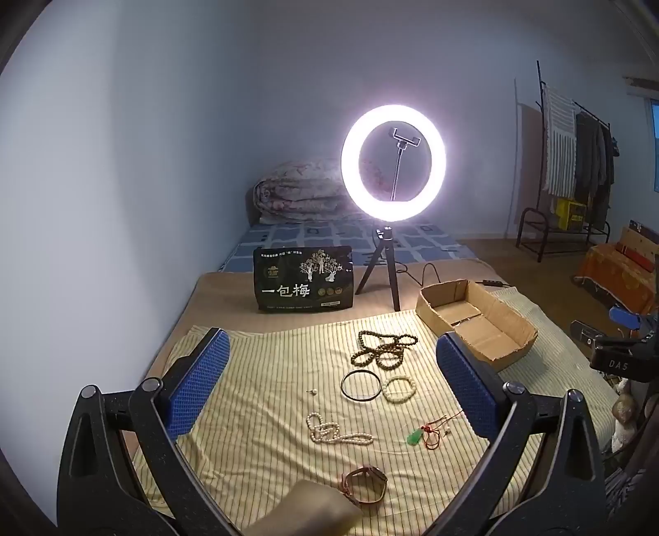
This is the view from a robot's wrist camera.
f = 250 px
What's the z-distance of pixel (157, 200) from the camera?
48.3 centimeters.
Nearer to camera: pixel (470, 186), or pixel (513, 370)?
Pixel (513, 370).
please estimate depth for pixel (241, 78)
102.9 centimeters.
